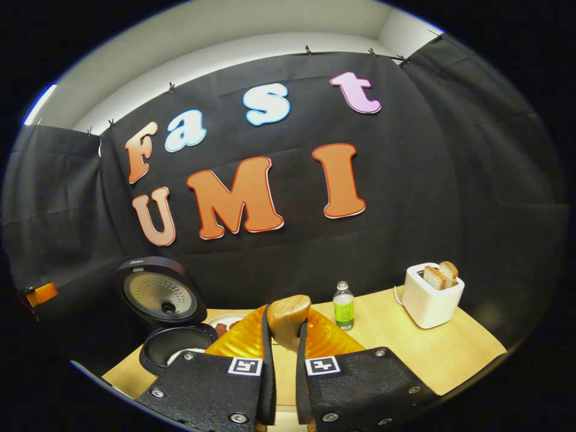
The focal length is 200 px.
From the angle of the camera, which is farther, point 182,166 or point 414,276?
point 182,166

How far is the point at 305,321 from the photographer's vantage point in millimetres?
108

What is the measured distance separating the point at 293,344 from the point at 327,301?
0.725 meters

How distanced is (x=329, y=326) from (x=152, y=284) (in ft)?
1.440

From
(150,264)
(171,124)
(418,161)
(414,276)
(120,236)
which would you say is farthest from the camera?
(120,236)

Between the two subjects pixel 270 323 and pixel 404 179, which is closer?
pixel 270 323

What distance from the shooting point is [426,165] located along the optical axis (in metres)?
0.621

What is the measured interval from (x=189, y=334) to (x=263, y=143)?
30.12 inches

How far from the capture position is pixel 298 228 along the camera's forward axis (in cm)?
70.8

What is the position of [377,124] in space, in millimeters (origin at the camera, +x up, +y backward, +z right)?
(420, -626, 362)

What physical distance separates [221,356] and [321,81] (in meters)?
0.941

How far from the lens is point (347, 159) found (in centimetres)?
65.7

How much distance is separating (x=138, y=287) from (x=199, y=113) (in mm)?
814

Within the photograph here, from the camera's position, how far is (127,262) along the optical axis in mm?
303

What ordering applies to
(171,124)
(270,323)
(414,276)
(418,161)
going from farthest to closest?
1. (171,124)
2. (418,161)
3. (414,276)
4. (270,323)

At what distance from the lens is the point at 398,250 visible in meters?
0.680

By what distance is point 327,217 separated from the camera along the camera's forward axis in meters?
0.693

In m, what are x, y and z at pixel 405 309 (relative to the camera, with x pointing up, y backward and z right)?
(-0.355, -0.482, 0.405)

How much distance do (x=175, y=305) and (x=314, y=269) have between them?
52.6 cm

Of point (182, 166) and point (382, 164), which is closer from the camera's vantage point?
point (382, 164)

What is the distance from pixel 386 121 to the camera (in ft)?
2.030

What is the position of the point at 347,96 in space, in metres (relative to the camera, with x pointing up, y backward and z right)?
(0.564, -0.619, 0.250)

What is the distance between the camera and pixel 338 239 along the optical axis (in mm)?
698
